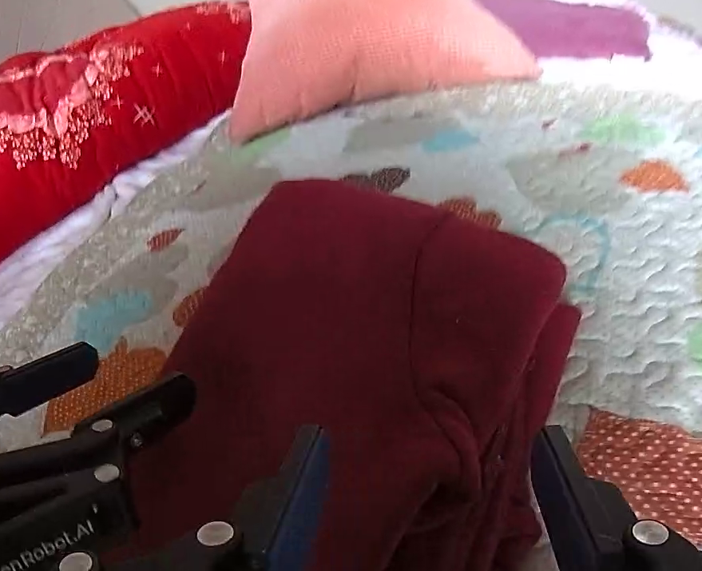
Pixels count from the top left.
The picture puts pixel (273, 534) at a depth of 3 in.
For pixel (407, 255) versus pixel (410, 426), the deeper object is pixel (407, 255).
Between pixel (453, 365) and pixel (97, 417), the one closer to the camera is pixel (97, 417).
